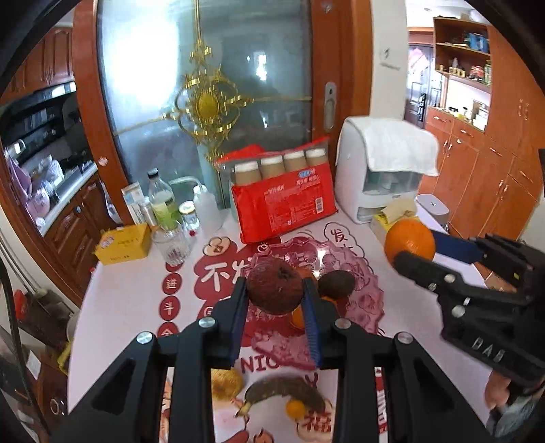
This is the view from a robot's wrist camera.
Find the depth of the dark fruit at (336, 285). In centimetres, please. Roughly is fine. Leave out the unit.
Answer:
37
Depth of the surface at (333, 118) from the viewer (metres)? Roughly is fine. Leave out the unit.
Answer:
0.55
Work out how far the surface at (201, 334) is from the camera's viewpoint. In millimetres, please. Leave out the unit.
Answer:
66
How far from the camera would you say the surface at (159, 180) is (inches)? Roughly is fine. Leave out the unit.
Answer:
19
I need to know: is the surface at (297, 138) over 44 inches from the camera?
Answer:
no
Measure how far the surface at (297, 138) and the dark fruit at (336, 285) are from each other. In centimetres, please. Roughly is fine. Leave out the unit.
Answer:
45
